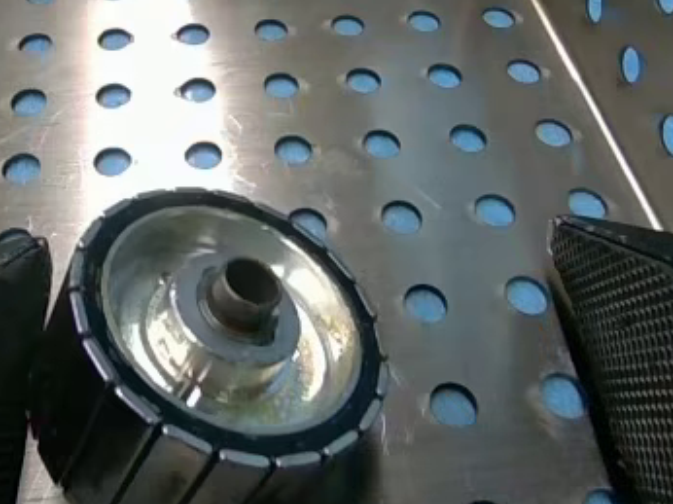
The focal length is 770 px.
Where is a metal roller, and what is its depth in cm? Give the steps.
Pixel: (209, 366)
Edge pixels: (33, 379), (383, 392)
Span in pixels = sqrt((383 - 33)**2 + (392 - 379)**2) = 350 px
Real span ~ 3.9 cm
Distance from the camera = focal length * real span / span in pixels = 770 * 3.9 / 350 = 8.6 cm
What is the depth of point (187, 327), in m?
0.085
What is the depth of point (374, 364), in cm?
8.9
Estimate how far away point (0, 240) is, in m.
0.125
